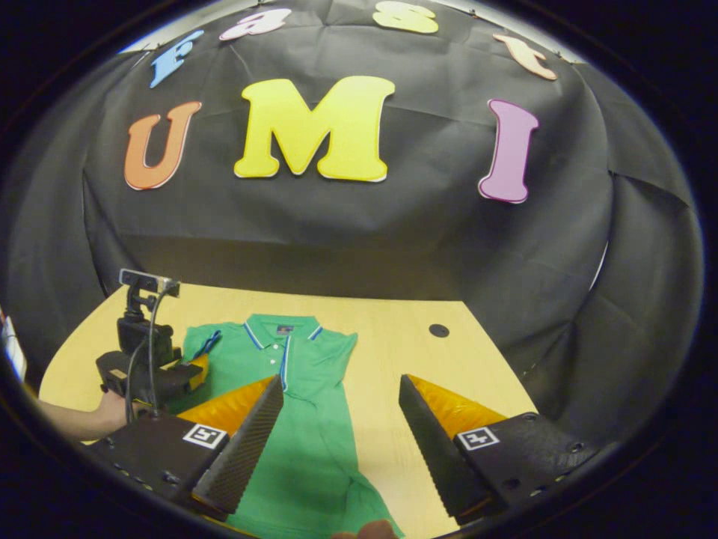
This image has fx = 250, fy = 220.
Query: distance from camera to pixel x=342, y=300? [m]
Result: 0.643 meters.
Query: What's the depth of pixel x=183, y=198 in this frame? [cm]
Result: 45.8 centimeters.
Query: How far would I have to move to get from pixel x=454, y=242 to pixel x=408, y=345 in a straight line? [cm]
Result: 30.0 centimeters.
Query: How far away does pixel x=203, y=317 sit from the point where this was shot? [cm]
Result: 48.2 centimeters.
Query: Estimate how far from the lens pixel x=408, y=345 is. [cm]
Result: 50.1 centimeters.
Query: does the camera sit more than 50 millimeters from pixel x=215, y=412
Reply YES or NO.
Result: YES.
